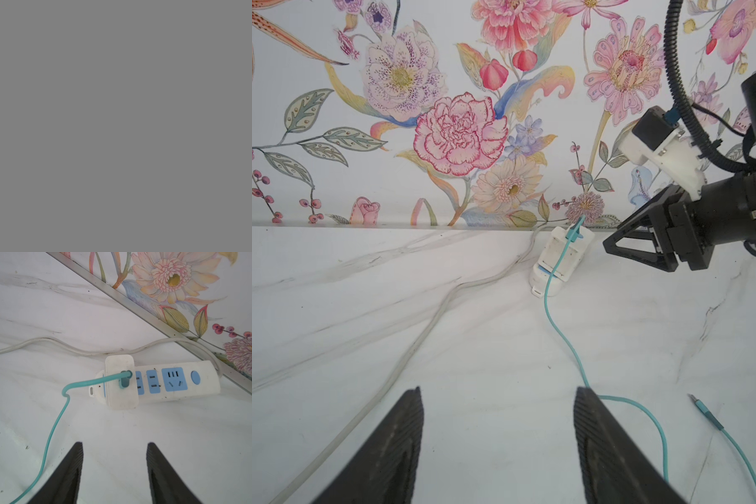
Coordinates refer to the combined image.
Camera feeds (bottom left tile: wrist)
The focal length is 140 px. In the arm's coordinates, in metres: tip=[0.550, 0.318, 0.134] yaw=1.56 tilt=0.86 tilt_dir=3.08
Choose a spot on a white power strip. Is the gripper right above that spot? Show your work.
White power strip: pixel (179, 381)
Going straight down, the gripper lands at: (110, 444)
Gap right in the image ≈ 0.098 m
Gap up in the image ≈ 0.080 m
Image right, in the arm's axes = (cos(yaw), sin(yaw)) = (cos(1.56), sin(1.56)) = (0.011, 1.000)
Image up, in the arm's axes = (-sin(yaw), cos(yaw)) = (-1.000, 0.011)
Move = gap right * image right + gap up * image up = 0.098 * (0.011, 1.000) + 0.080 * (-1.000, 0.011) = (-0.079, 0.099) m
New position = tip + move = (0.550, 0.318) + (-0.079, 0.099) = (0.471, 0.417) m
Distance to move = sqrt((-0.079)^2 + 0.099^2) = 0.127 m
Lined up (within 0.02 m)? 0.127 >= 0.02, so no
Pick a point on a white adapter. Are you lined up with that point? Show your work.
White adapter: pixel (121, 393)
Going straight down, the gripper lands at: (110, 444)
Gap right in the image ≈ 0.008 m
Gap up in the image ≈ 0.045 m
Image right, in the arm's axes = (cos(yaw), sin(yaw)) = (cos(1.56), sin(1.56)) = (0.011, 1.000)
Image up, in the arm's axes = (-sin(yaw), cos(yaw)) = (-1.000, 0.011)
Move = gap right * image right + gap up * image up = 0.008 * (0.011, 1.000) + 0.045 * (-1.000, 0.011) = (-0.045, 0.008) m
New position = tip + move = (0.550, 0.318) + (-0.045, 0.008) = (0.505, 0.326) m
Distance to move = sqrt((-0.045)^2 + 0.008^2) = 0.046 m
Lined up (within 0.02 m)? 0.046 >= 0.02, so no
